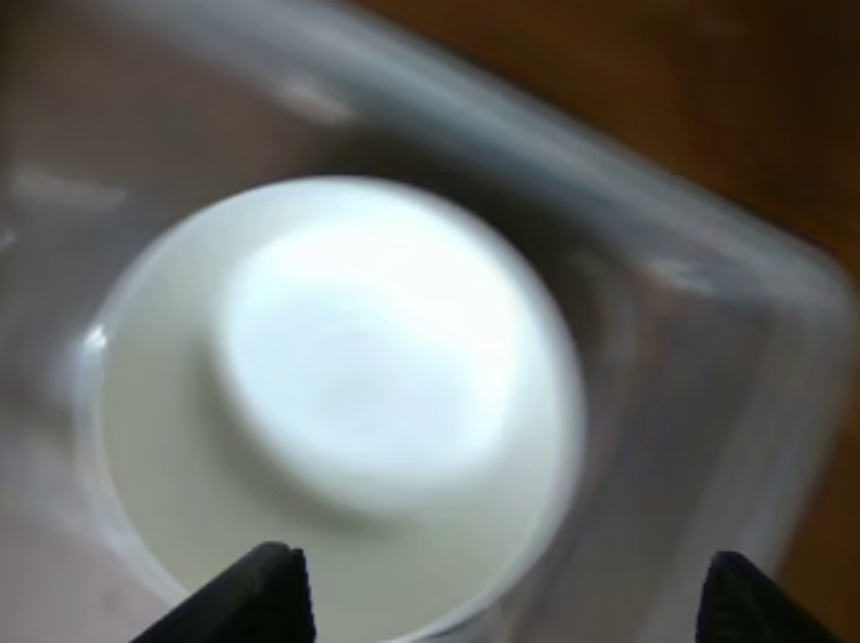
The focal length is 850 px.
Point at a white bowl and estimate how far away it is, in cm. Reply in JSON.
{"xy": [335, 390], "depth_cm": 27.2}
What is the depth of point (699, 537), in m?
0.29
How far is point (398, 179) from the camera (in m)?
0.27
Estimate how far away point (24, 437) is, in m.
0.28
